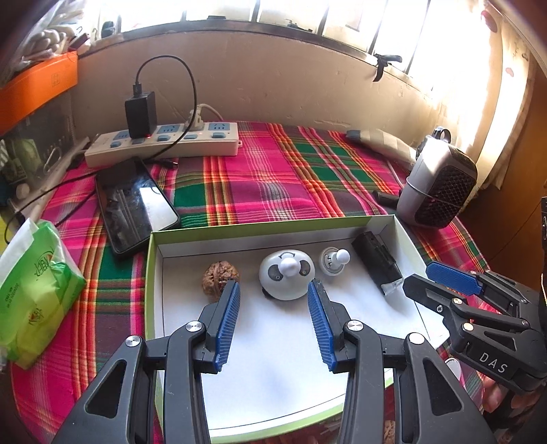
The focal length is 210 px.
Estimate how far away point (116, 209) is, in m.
0.178
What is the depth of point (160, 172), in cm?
24.3
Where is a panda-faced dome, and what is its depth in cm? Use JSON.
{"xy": [286, 278], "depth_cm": 15.7}
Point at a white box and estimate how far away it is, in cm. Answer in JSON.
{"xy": [156, 260], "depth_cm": 14.3}
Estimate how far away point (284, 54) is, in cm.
31.2
